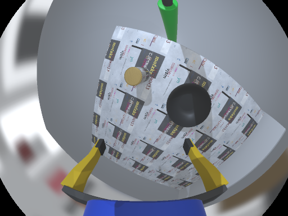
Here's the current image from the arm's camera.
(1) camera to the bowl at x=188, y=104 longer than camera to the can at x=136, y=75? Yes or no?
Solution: yes
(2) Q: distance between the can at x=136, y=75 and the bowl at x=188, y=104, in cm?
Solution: Roughly 26.0 cm in a straight line.
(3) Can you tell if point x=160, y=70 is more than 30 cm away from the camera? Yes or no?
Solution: yes
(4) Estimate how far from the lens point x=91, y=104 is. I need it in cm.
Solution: 155.2 cm or so.
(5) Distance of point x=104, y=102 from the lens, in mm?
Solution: Approximately 550 mm.
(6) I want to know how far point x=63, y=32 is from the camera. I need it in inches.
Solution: Point x=63, y=32 sits about 46.6 in away.
